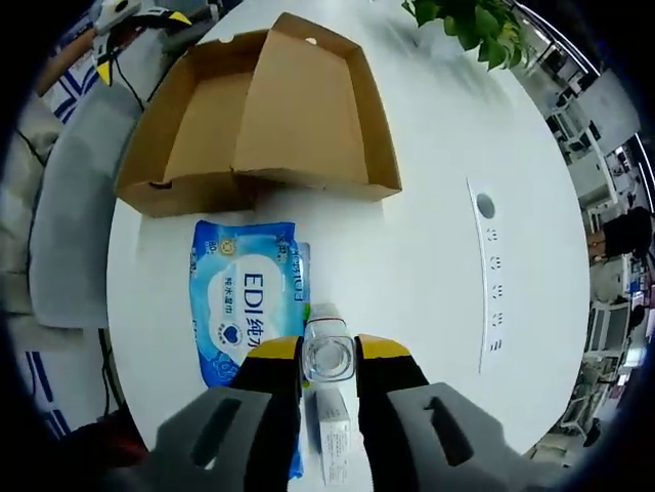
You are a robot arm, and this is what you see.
| direct distance the open box seen at (x=200, y=133)–the table seen at (x=431, y=183) | 34.3cm |
| closer: the open box seen at (x=200, y=133) or the pack seen at (x=246, y=298) | the pack |
| the table seen at (x=431, y=183) depth estimate | 26.1cm |
| the spot at (x=287, y=345) compared to the spot at (x=318, y=100), nearer | the spot at (x=287, y=345) |
| depth to the power socket strip seen at (x=492, y=277) | 24.1cm |
| camera range to the spot at (x=289, y=228) | 19.7cm |
| far object the spot at (x=465, y=272) vs the spot at (x=286, y=320) | the spot at (x=465, y=272) |
